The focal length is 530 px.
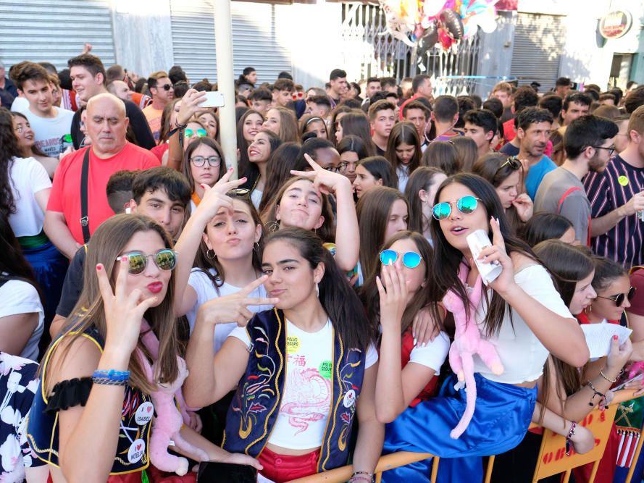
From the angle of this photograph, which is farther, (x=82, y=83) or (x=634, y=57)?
(x=634, y=57)

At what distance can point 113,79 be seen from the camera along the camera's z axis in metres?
8.07

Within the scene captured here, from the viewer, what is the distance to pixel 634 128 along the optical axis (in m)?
4.16

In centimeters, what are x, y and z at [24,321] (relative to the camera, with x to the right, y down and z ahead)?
(-139, 37, 245)

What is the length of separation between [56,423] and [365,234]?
6.41 feet

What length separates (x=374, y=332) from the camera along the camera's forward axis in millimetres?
2324

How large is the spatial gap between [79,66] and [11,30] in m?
5.64

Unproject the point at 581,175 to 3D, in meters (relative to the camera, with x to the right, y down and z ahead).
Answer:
(2.01, -0.51, 4.11)

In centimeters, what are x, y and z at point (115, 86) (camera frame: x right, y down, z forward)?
(-269, -202, 687)

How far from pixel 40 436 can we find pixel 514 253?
1.82 meters

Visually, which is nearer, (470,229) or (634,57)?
(470,229)

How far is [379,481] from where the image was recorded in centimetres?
213

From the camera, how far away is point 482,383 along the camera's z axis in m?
2.14

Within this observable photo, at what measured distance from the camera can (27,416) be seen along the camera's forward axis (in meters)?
1.77

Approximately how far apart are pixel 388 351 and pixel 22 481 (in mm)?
1421

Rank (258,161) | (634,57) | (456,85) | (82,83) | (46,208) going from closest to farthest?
(46,208)
(258,161)
(82,83)
(456,85)
(634,57)

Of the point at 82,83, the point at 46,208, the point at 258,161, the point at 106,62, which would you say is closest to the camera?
the point at 46,208

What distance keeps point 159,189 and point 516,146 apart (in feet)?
13.1

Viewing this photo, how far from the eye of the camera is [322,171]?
2955 millimetres

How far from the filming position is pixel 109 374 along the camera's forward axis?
158 centimetres

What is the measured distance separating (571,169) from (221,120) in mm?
2843

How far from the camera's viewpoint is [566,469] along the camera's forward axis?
2489mm

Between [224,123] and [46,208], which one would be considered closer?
[224,123]
